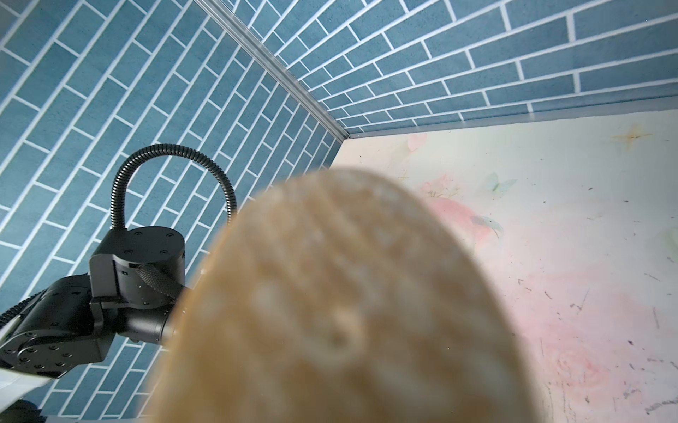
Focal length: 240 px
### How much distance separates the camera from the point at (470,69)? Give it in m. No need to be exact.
0.41 m

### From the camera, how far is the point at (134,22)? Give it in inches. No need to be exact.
21 in

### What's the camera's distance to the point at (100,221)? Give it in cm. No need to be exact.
56 cm

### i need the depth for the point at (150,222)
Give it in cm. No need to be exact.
61 cm

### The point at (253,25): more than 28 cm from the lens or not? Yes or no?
yes

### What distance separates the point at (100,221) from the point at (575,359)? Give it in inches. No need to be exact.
35 in

